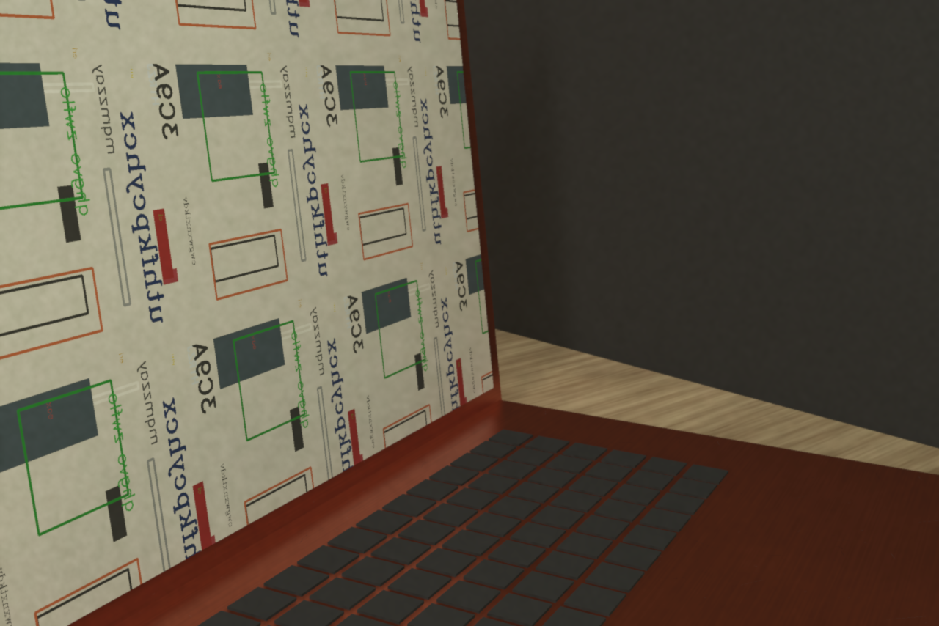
<question>what is distance of the point at 920,289 to the camera
No need to be exact.</question>
<answer>557 mm</answer>
<question>what is distance of the point at 868,471 to the camera
No need to be exact.</question>
<answer>494 mm</answer>
<question>what is distance of the point at 692,564 to the camera
No need to be exact.</question>
<answer>399 mm</answer>
<question>what is distance of the point at 378,71 to the camera
No need to be exact.</question>
<answer>486 mm</answer>
<question>what is distance of the point at 24,4 to the camera
No need to be exact.</question>
<answer>320 mm</answer>
<question>what is distance of the point at 804,278 to the camera
No need to be exact.</question>
<answer>604 mm</answer>
<question>From where this photo was taken, how far away is the point at 866,39? No need to be exact.</question>
<answer>559 mm</answer>
<question>How far off is the point at 24,4 from the point at 692,564? No need to be exact.</question>
<answer>288 mm</answer>
